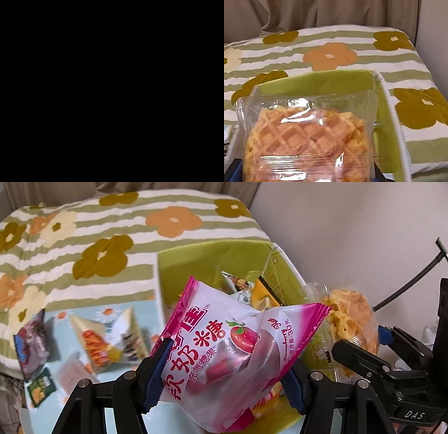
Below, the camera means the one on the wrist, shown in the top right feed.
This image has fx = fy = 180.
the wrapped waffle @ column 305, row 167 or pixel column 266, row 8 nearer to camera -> the wrapped waffle @ column 305, row 167
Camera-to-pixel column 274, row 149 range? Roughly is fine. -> around 9 cm
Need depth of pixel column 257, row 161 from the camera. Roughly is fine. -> around 9 cm
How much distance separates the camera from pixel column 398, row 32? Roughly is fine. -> around 113 cm
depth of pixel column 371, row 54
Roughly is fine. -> around 95 cm
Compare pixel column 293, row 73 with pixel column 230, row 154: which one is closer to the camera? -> pixel column 230, row 154
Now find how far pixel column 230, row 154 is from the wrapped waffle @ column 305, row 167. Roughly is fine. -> around 21 cm
